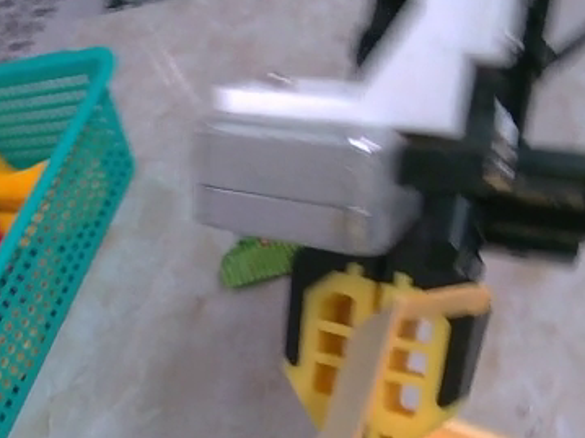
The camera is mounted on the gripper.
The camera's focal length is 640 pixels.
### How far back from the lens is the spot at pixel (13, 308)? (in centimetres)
42.0 cm

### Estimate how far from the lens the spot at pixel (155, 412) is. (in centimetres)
40.4 cm

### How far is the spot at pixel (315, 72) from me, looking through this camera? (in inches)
21.9 in

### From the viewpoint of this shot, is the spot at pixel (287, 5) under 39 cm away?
No

